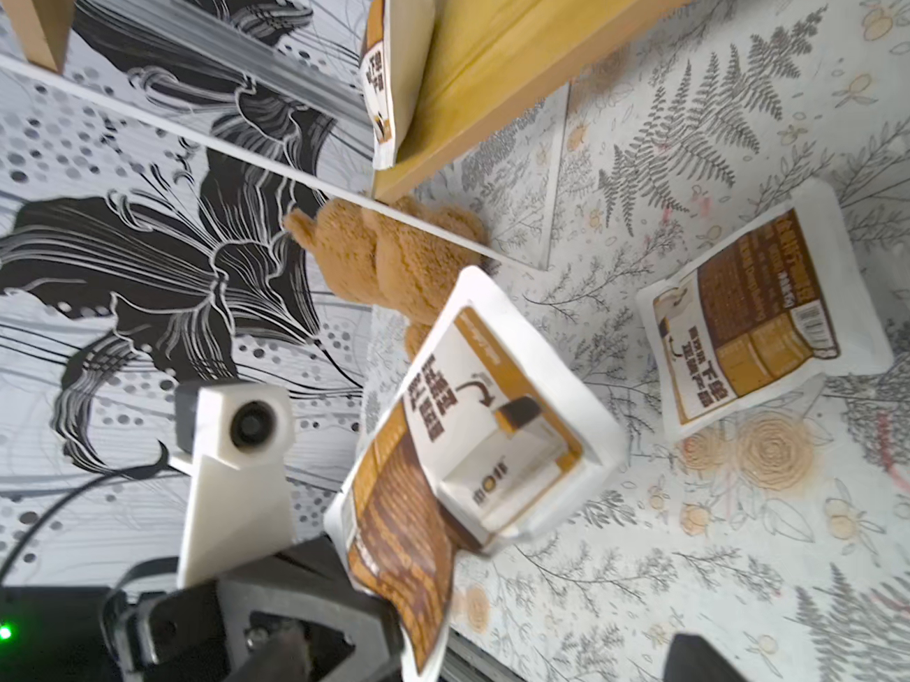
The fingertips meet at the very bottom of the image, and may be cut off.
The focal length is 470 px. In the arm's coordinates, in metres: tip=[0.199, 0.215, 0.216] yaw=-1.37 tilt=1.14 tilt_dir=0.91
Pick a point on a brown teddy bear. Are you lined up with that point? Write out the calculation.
Brown teddy bear: at (390, 266)
Where the gripper would land if lowered straight down: (865, 602)
Offset right in the picture ≈ -0.297 m
Offset up in the picture ≈ 0.264 m
Picture right, in the arm's axes = (cos(yaw), sin(yaw)) = (cos(-1.37), sin(-1.37)) = (0.199, -0.980)
Picture up, in the arm's axes = (-sin(yaw), cos(yaw)) = (0.980, 0.199)
Move = offset right × picture right + offset up × picture up = -0.297 × (0.199, -0.980) + 0.264 × (0.980, 0.199) = (0.200, 0.344) m
New position = tip + move = (0.199, 0.215) + (0.200, 0.344) = (0.399, 0.559) m
Length of the move = √(0.200² + 0.344²) = 0.398 m
Lined up (within 0.02 m)? 0.398 ≥ 0.02, so no
